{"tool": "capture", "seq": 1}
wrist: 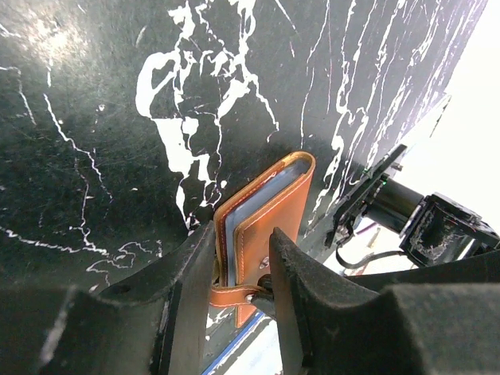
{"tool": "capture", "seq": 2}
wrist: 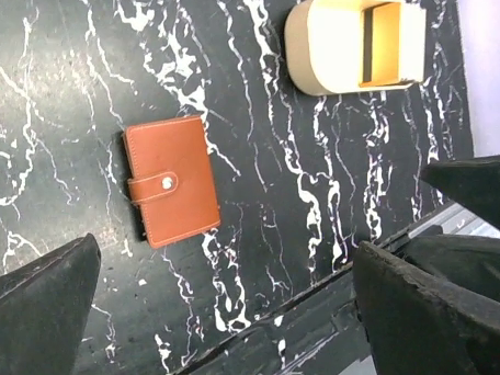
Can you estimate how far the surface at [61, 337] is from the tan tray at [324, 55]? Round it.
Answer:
0.45 m
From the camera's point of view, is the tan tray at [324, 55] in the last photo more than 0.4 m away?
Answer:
yes
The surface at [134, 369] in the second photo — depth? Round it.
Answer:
0.38 m
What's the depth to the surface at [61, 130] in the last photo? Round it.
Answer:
0.33 m
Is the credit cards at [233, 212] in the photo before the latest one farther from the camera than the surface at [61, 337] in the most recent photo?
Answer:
yes
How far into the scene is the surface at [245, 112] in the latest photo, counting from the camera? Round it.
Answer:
0.43 m
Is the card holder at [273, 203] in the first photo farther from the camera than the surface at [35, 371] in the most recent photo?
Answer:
yes
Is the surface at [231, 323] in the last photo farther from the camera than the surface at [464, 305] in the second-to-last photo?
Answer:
yes
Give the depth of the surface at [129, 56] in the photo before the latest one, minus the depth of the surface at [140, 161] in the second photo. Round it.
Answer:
-0.26 m
